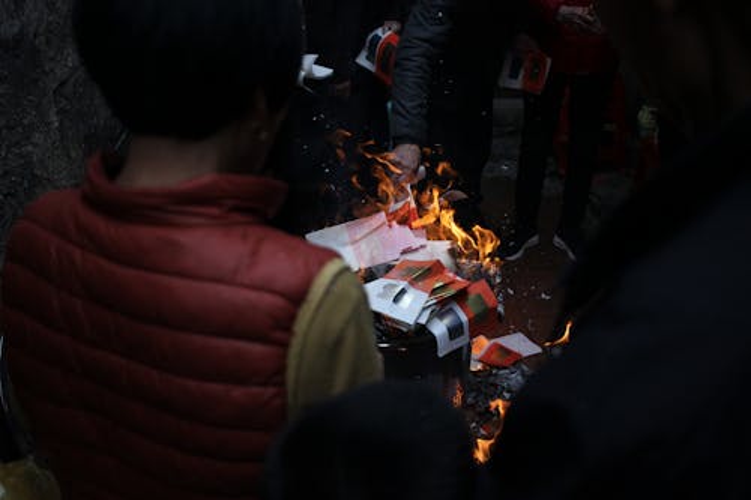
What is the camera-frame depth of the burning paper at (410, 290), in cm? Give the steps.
Opposite edges: (375, 313), (441, 262)
Real size across the view ≈ 29.5 cm
Size in the image = √((441 − 375)² + (313 − 262)²) = 83 px
Focal length ≈ 680 px
Distance = focal length × real size / size in the image = 680 × 29.5 / 83 = 241.7 cm
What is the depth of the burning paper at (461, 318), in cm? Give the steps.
Opposite edges: (434, 339), (495, 294)
Real size across the view ≈ 27.0 cm
Size in the image = √((495 − 434)² + (339 − 294)²) = 76 px
Distance = focal length × real size / size in the image = 680 × 27.0 / 76 = 241.6 cm
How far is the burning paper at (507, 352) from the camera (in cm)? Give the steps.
Opposite edges: (471, 356), (542, 349)
Real size across the view ≈ 37.4 cm
Size in the image = √((542 − 471)² + (356 − 349)²) = 71 px
Distance = focal length × real size / size in the image = 680 × 37.4 / 71 = 358.2 cm
